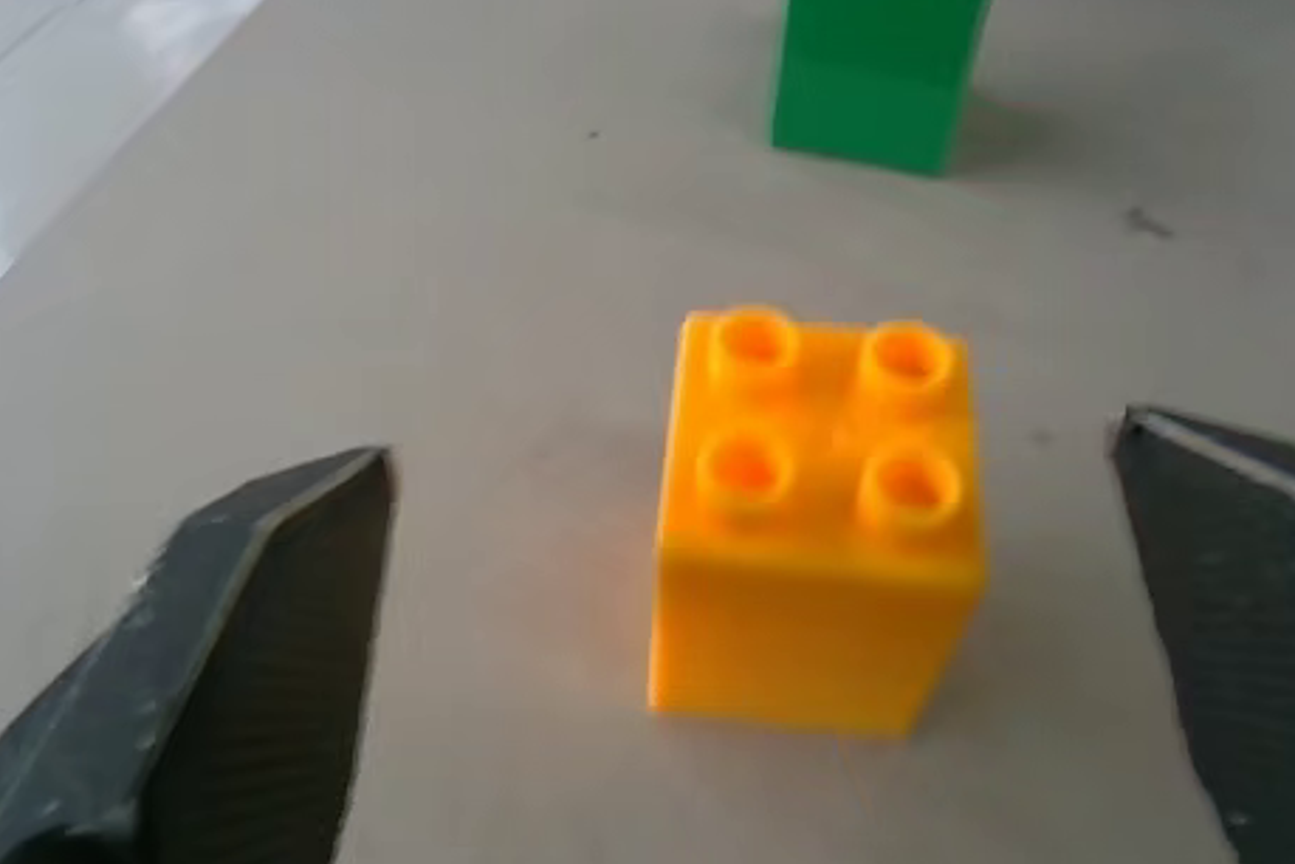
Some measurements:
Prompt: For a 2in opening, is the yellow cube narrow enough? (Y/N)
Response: Y

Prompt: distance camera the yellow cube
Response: 4.2in

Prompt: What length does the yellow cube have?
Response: 1.8in

